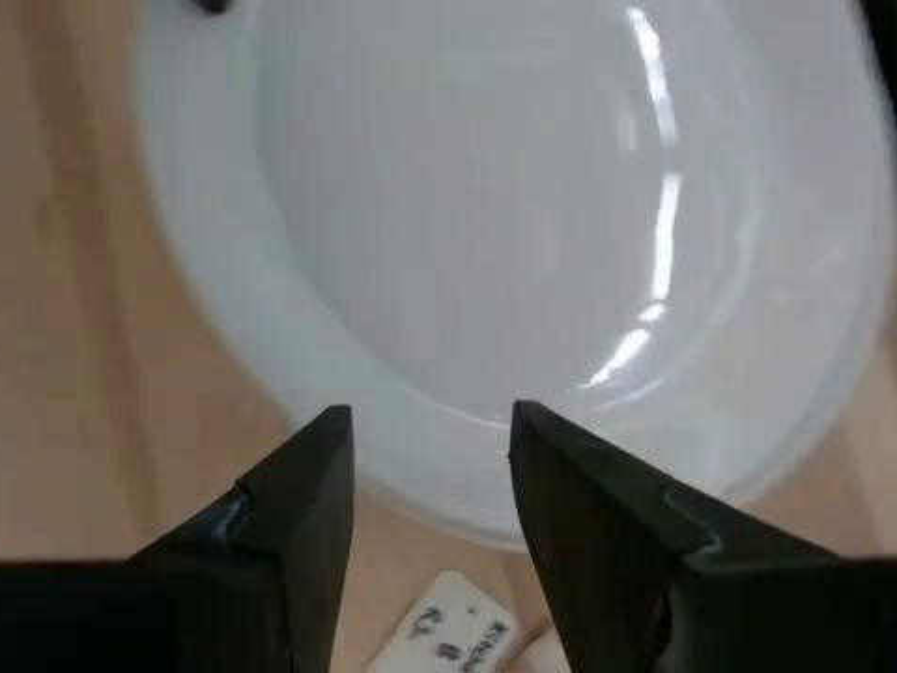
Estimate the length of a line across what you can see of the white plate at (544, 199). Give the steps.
Actual span ~ 25.9 cm
Edges: (185, 273), (892, 273)
Span in pixels = 892 - 185 = 707 px
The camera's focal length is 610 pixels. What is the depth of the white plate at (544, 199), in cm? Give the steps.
Distance = focal length * actual span / span in pixels = 610 * 25.9 / 707 = 22.3 cm
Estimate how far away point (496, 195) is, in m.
0.212
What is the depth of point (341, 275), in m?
0.205
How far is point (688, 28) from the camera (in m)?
0.224
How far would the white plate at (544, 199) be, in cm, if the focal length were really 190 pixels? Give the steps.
Distance = focal length * actual span / span in pixels = 190 * 25.9 / 707 = 7.0 cm
